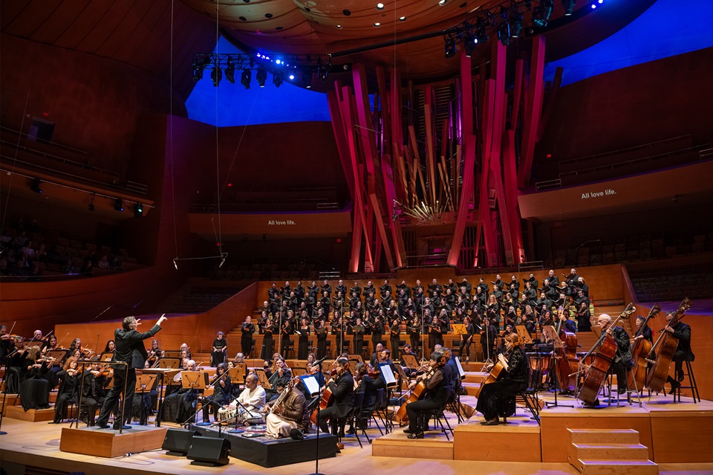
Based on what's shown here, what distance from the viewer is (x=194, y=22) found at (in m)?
19.3

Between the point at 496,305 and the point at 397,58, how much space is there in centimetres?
979

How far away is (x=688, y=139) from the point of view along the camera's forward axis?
16.1 metres

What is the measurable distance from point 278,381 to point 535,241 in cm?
1364

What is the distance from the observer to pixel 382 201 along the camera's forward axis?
19.5 meters

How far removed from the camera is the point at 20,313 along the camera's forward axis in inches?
547

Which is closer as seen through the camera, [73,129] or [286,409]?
[286,409]

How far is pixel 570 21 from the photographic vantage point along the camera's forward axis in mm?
16984

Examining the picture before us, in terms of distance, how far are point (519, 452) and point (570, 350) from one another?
1.92 meters

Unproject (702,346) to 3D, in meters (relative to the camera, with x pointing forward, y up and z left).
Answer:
(9.35, -1.92, -6.08)

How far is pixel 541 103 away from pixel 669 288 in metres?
7.10

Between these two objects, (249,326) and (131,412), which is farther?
(249,326)

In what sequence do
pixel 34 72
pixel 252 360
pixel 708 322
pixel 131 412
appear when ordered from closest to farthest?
pixel 131 412, pixel 708 322, pixel 252 360, pixel 34 72

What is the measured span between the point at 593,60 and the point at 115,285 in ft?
59.8

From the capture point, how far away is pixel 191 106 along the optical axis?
22.9 metres

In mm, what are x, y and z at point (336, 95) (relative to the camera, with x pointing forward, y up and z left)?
(19609, 5232, 726)

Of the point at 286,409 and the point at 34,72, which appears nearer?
the point at 286,409

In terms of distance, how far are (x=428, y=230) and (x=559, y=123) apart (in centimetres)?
614

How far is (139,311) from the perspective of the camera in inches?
690

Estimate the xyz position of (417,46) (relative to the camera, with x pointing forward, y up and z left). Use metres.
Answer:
(17.50, 6.28, -1.99)

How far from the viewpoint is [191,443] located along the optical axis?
604cm

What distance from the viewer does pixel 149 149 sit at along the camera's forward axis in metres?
19.5

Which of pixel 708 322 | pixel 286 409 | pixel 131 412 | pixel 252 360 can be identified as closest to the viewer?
pixel 286 409
